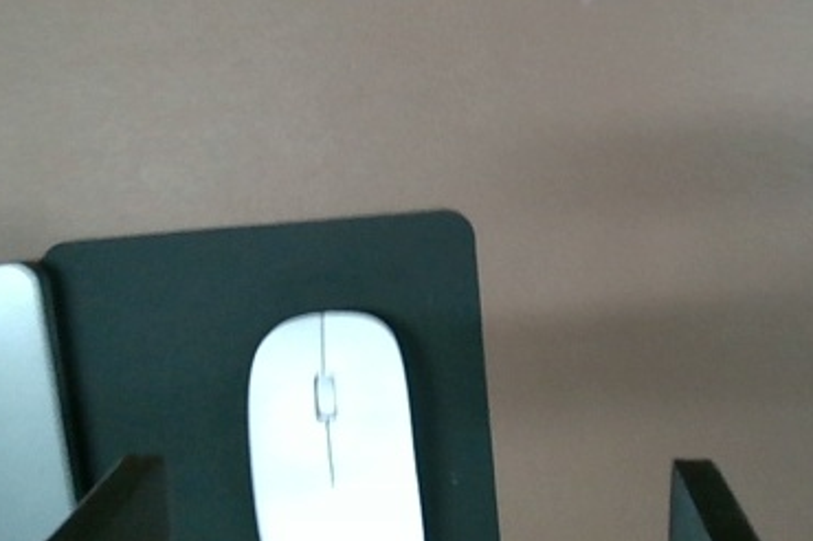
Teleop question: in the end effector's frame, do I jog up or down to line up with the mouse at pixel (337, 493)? down
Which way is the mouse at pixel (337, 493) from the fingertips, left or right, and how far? 3.9 cm left
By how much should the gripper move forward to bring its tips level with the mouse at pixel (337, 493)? roughly 13.6 cm
